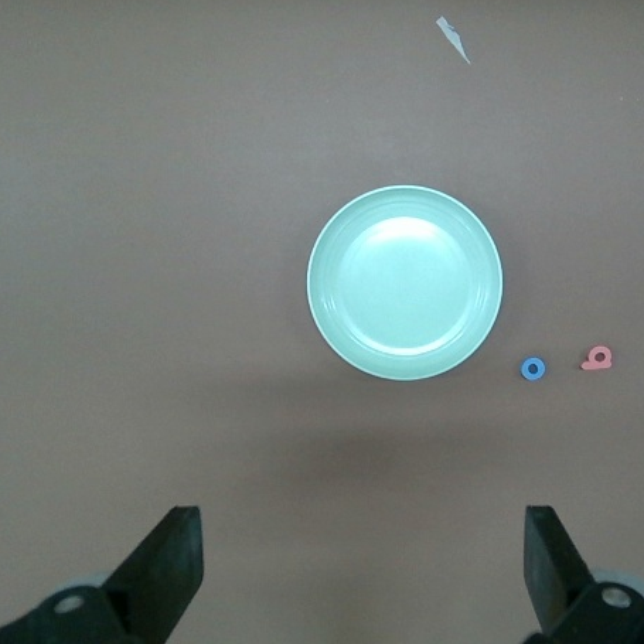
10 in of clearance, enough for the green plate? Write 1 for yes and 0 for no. 1
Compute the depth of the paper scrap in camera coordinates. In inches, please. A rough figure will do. Roughly 22 in
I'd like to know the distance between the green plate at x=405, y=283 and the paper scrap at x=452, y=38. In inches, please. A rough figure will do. Roughly 10 in
